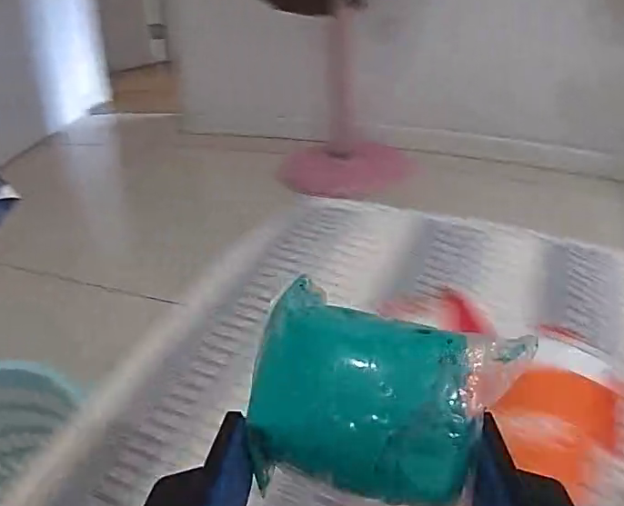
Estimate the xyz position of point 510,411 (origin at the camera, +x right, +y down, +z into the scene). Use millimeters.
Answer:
(88, 70, 231)

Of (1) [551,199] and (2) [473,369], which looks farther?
(1) [551,199]

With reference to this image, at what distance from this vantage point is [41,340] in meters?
1.07

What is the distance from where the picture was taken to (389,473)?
0.10 metres

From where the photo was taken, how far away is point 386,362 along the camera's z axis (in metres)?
0.10

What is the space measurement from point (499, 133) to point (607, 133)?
0.33 m

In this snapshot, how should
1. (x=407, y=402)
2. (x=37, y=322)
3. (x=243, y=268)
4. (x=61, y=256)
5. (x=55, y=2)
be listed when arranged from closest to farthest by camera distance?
(x=407, y=402)
(x=243, y=268)
(x=37, y=322)
(x=61, y=256)
(x=55, y=2)

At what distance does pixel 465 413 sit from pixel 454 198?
1414 mm

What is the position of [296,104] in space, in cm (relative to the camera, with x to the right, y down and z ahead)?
(-5.8, -50.2, 184.5)

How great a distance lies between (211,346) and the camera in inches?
15.90

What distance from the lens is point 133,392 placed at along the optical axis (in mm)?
369

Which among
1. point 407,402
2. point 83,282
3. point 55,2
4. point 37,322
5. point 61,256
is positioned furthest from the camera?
point 55,2

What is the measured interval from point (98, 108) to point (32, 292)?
5.277 feet

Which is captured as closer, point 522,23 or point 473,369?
point 473,369

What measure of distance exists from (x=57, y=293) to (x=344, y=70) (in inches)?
36.84

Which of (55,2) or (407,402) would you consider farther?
(55,2)

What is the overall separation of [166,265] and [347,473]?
122.3cm

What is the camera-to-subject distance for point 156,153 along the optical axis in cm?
193.9

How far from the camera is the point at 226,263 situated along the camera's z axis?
0.51 metres

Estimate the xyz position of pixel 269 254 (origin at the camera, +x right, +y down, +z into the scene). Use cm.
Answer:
(-3.8, 0.1, 50.3)

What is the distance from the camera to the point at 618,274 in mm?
440

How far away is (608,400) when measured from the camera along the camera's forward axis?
24.0cm

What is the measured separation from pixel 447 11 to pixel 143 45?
93.66 inches
